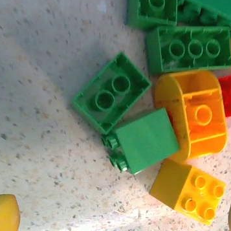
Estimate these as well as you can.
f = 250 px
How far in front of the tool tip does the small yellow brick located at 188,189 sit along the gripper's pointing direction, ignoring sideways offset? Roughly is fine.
Approximately 6 cm.
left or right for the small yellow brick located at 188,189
Right.
